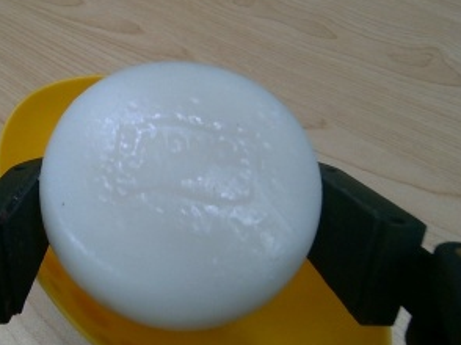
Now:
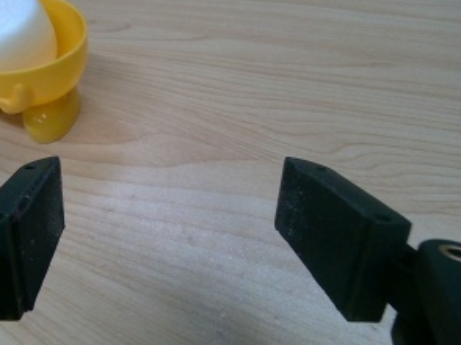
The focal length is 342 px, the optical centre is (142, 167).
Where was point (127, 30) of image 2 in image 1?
[322, 133]
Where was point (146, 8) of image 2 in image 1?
[351, 89]
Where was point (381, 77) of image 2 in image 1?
out of view
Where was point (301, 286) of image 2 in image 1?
out of view
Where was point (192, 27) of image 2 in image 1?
[436, 160]
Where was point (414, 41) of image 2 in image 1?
out of view
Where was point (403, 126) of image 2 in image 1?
out of view
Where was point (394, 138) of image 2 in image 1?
out of view
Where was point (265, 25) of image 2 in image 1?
out of view
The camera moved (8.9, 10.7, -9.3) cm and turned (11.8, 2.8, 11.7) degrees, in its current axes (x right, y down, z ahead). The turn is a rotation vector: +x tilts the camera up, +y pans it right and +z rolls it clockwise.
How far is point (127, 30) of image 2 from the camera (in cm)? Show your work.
In image 1: (322, 133)
Lens distortion: small
With the camera's turn undone = (322, 133) rotated by (-11.8, -2.8, -11.7) degrees = (296, 170)
Disparity in x = 296 - 127 = 169 px
Pixels from centre = 296 - 142 = 154 px
Depth = (focal length * move right - pixels from centre * move ahead) / disparity = (342 * 8.9 - 154 * (-9.3)) / 169 = (3043.8 - (-1432.2)) / 169 = 4476 / 169 = 26.5 cm
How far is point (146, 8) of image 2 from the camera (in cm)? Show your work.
In image 1: (351, 89)
Lens distortion: small
With the camera's turn undone = (351, 89) rotated by (-11.8, -2.8, -11.7) degrees = (310, 125)
Disparity in x = 310 - 146 = 164 px
Pixels from centre = 310 - 142 = 168 px
Depth = (focal length * move right - pixels from centre * move ahead) / disparity = (342 * 8.9 - 168 * (-9.3)) / 164 = (3043.8 - (-1562.4)) / 164 = 4606.2 / 164 = 28.1 cm
